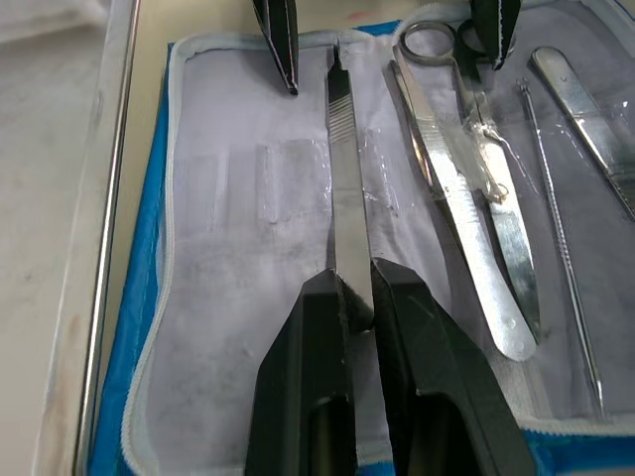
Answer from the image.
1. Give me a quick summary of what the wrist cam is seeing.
Black gripper jaws are closing around a metal scalpel handle in an open instrument case, with scissors and other slim metal tools to the right.
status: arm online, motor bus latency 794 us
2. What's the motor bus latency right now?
The motor bus latency is 794 us.
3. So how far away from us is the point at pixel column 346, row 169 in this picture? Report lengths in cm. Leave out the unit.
11.9
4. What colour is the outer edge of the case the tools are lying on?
Blue
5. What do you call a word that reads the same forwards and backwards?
It's called a palindrome.
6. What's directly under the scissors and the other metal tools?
A grey fabric case
